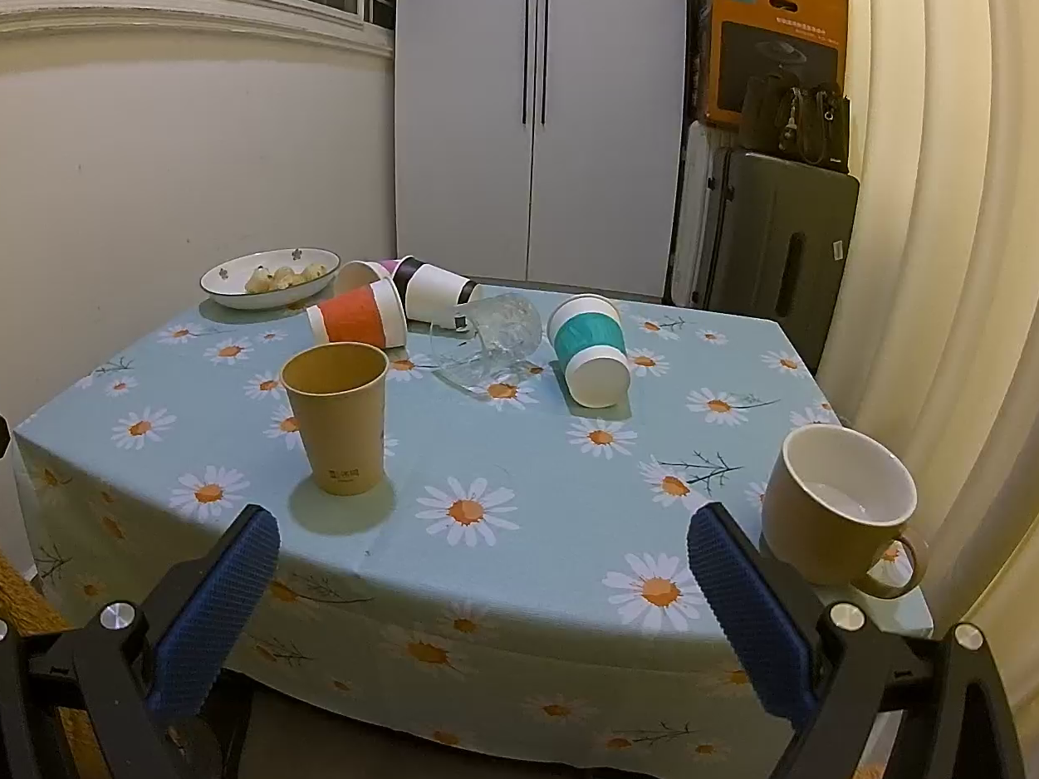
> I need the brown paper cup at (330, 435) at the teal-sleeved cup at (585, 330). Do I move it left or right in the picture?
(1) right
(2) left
1
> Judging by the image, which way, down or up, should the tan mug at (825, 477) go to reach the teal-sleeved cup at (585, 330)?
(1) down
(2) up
2
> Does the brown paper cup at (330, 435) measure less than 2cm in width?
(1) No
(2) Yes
1
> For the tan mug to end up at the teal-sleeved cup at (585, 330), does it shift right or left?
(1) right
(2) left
2
